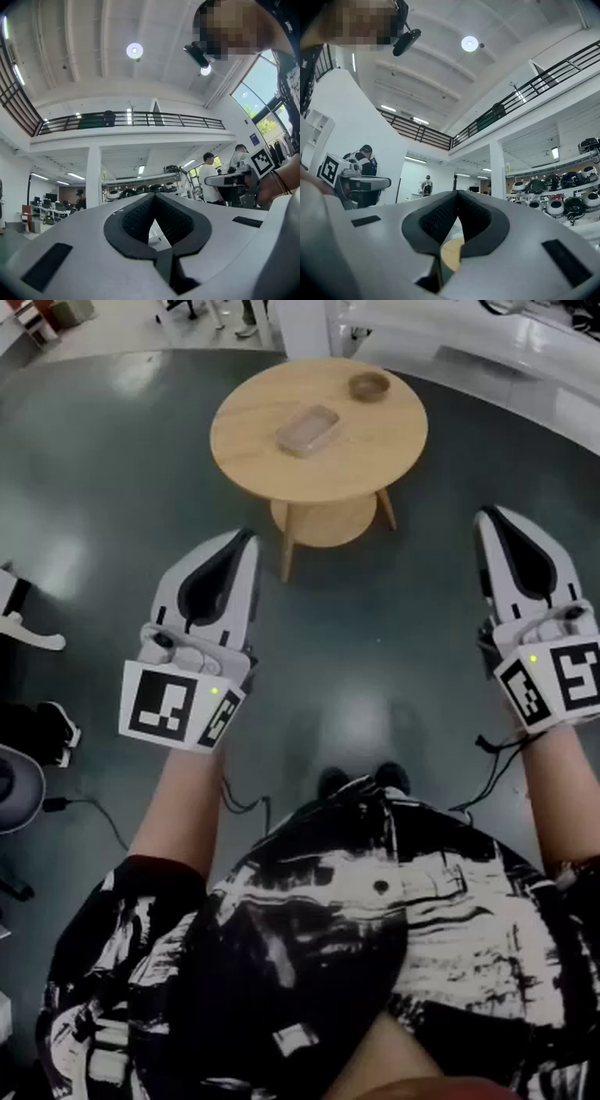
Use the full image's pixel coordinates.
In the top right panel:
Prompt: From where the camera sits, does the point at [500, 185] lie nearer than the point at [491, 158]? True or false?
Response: true

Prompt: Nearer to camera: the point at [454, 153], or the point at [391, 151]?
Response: the point at [391, 151]

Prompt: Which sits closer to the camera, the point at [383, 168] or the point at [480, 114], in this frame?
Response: the point at [383, 168]

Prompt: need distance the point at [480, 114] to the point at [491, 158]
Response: ~16.2 ft

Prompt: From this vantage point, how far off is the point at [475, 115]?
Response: ~20.0 ft

